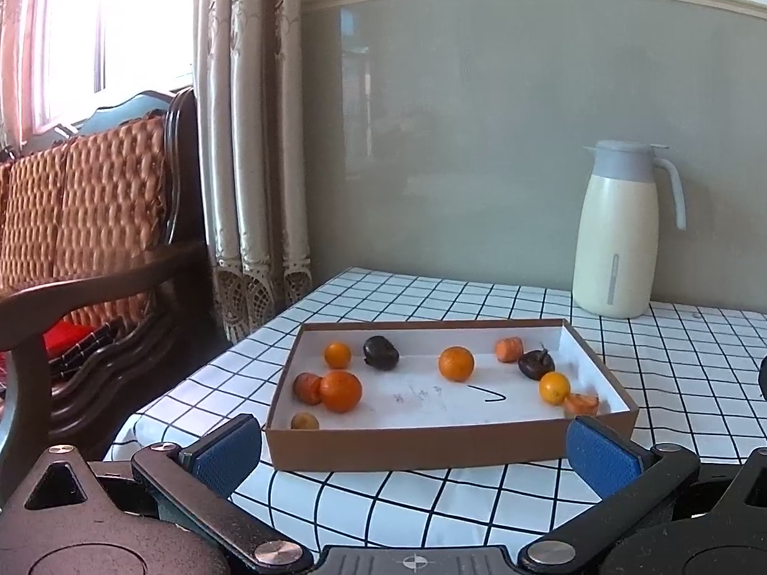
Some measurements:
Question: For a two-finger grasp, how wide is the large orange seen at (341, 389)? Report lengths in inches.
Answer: The large orange seen at (341, 389): about 1.6in.

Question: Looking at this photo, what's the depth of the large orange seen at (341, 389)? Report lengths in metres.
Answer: The camera is 0.451m from the large orange seen at (341, 389).

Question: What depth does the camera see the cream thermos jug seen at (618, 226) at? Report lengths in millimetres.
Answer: Roughly 639mm.

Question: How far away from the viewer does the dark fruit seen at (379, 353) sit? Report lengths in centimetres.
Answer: Around 53.2cm.

